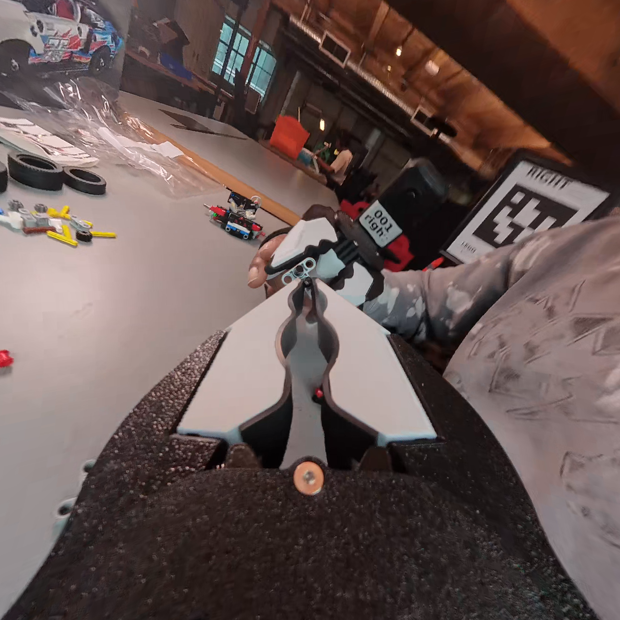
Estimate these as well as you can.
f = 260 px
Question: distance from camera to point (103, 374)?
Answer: 18.0 centimeters.

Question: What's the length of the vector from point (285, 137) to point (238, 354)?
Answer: 296.1 centimeters.

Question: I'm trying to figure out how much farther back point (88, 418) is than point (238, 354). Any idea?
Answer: 7.0 centimeters.

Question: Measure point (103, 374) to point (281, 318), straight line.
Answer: 15.7 centimeters.

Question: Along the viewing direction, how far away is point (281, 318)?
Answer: 10.3 centimeters.

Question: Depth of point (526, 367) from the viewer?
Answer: 23.4 centimeters.

